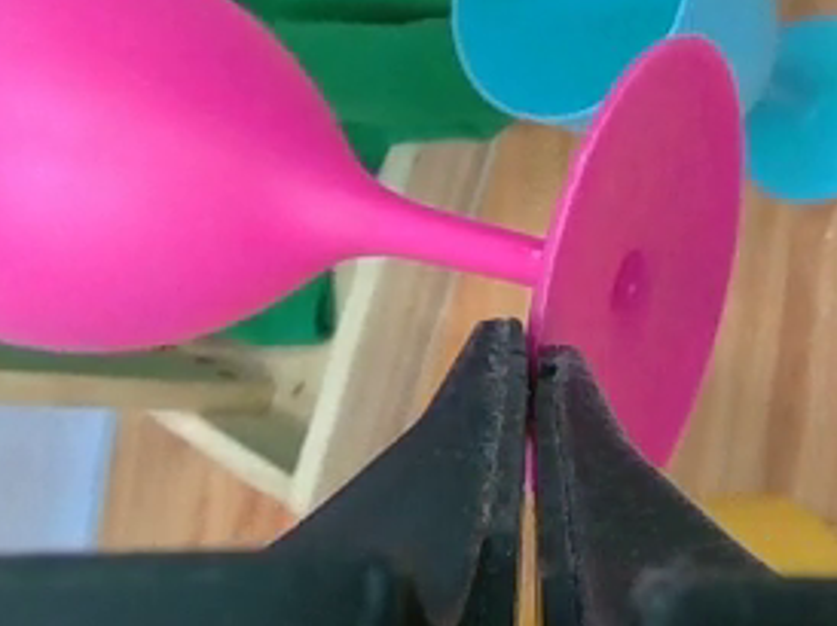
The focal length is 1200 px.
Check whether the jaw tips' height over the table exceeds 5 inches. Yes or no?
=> Yes.
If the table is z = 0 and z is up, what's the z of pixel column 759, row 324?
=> 0.0 inches.
